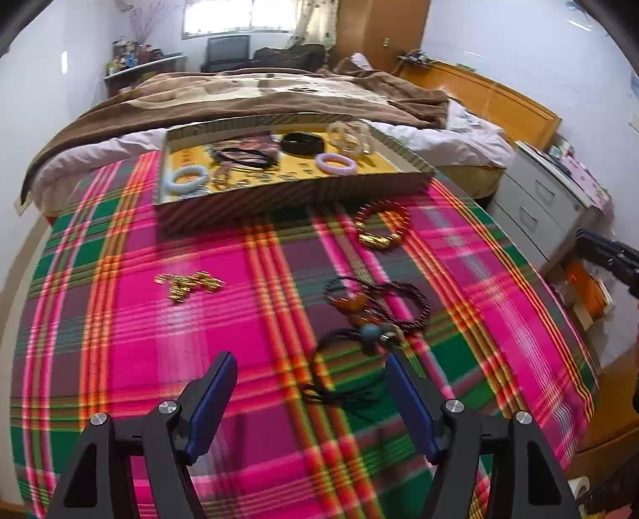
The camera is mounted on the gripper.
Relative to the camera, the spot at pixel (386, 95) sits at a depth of 129.5 centimeters.
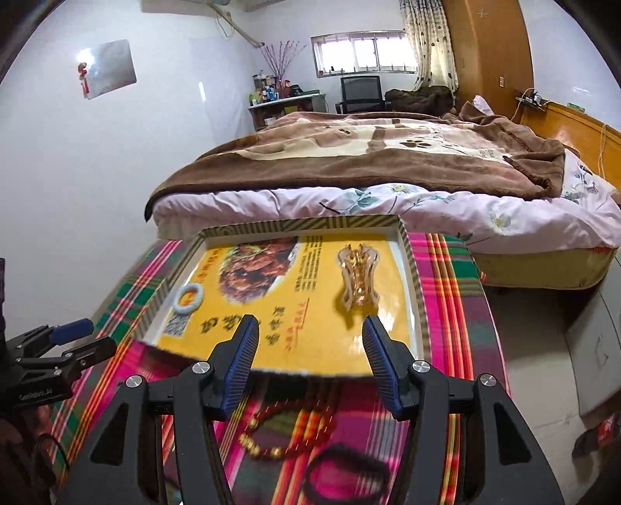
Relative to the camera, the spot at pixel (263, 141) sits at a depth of 101.3 centimeters.
